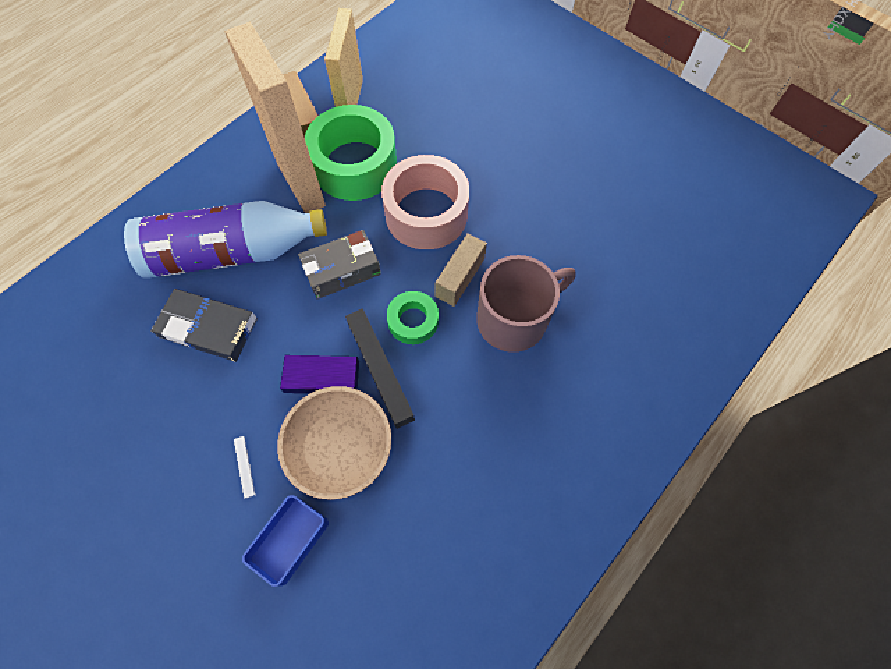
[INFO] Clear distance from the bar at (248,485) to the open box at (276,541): 1.4 in
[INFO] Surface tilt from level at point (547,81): 0°
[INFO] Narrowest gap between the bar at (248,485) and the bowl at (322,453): 1.6 in
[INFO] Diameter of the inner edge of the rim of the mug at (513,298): 2.9 in
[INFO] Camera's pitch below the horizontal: 67°
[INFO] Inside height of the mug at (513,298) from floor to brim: 2.7 in
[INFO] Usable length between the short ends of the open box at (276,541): 2.7 in
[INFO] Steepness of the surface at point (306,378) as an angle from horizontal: 0°
